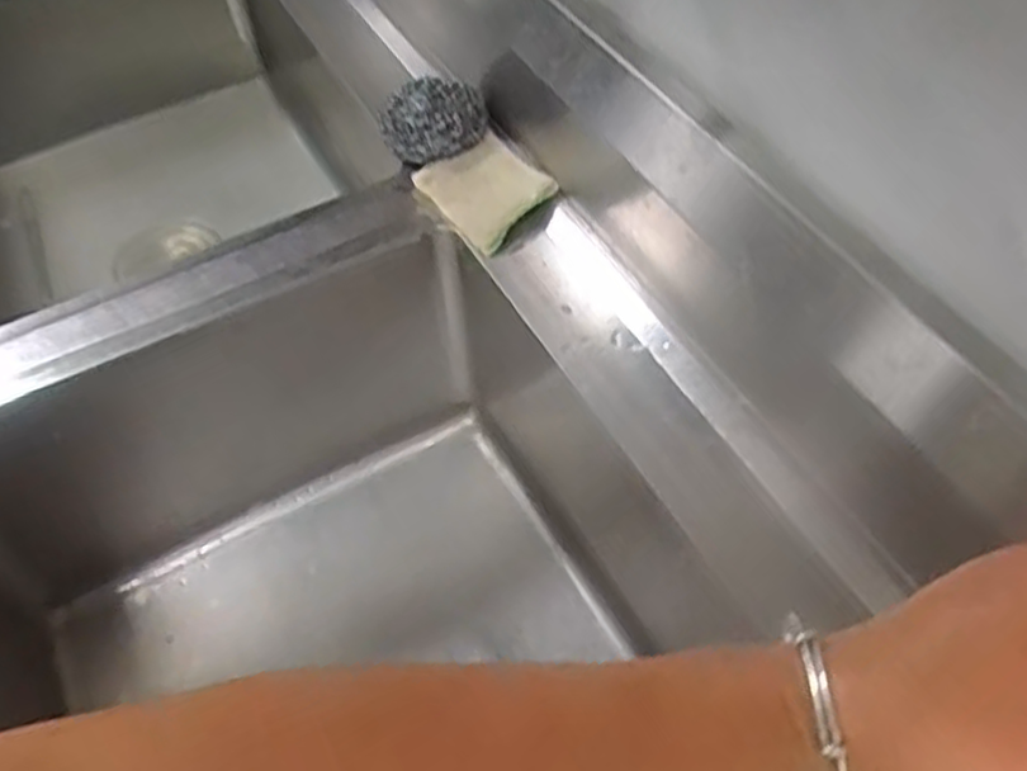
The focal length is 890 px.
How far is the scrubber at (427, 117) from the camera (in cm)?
69.8
